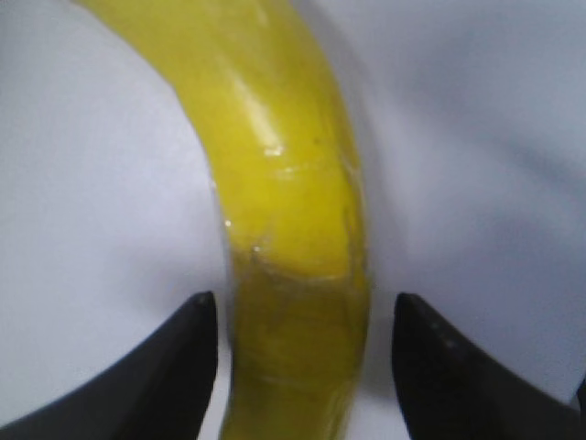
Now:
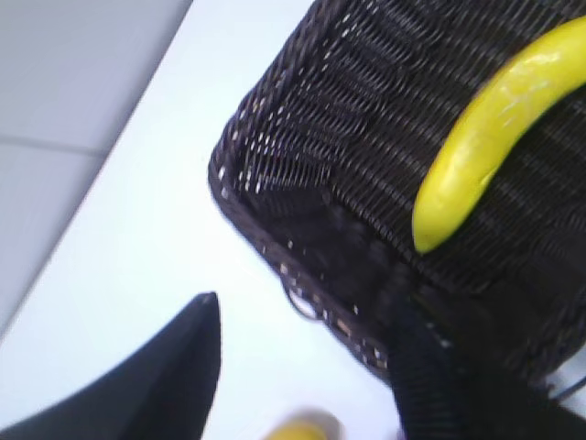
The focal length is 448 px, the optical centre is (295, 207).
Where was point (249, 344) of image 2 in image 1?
out of view
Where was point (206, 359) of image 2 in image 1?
on the gripper
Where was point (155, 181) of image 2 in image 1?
out of view
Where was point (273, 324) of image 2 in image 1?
out of view
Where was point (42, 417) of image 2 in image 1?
on the gripper
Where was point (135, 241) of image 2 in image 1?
out of view
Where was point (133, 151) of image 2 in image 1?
out of view
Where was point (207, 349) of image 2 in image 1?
on the gripper
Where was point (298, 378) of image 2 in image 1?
out of view
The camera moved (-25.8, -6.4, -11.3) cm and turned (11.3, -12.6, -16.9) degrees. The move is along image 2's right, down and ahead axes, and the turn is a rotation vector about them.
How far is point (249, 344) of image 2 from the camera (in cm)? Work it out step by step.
Same point in image 1: out of view, so can't triangulate
Depth by eye ≈ 31.4 cm
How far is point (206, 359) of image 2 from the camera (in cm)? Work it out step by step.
Same point in image 1: it moves with the camera, so can't triangulate
Depth by eye ≈ 10.4 cm
